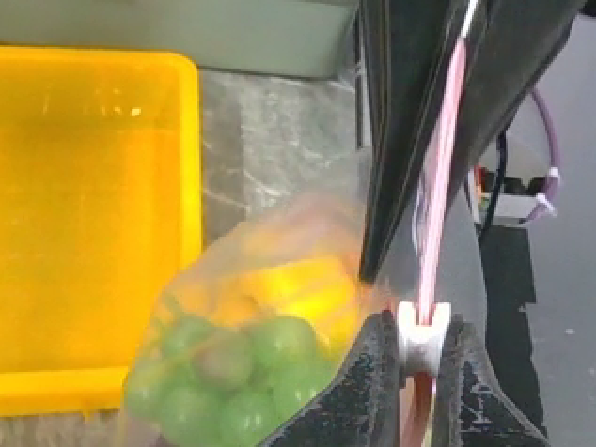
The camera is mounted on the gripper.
Depth check: is pixel (491, 106) in front of pixel (352, 107) from the camera's point of view?
Answer:
Yep.
Tell me how far into the scene pixel (497, 290) sits, measured from the camera. Answer in millimeters.
Answer:
About 564mm.
Tell me: pixel (337, 38) or pixel (425, 57), which is nearer the camera?
Answer:
Pixel (425, 57).
